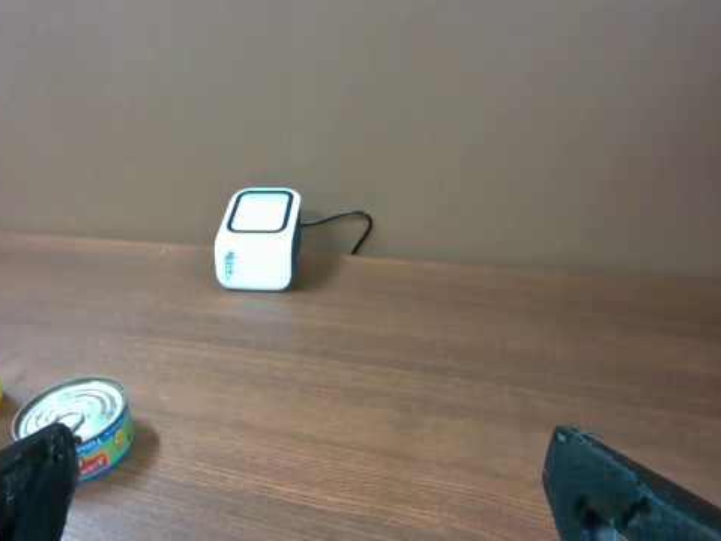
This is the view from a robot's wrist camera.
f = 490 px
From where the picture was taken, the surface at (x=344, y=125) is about 59.7 cm away.
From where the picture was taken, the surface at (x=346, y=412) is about 37.2 cm away.
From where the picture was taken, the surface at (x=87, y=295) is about 53.9 cm away.
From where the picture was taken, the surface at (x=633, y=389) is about 40.6 cm away.
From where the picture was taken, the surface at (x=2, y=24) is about 60.2 cm away.
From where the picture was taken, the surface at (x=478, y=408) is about 38.1 cm away.
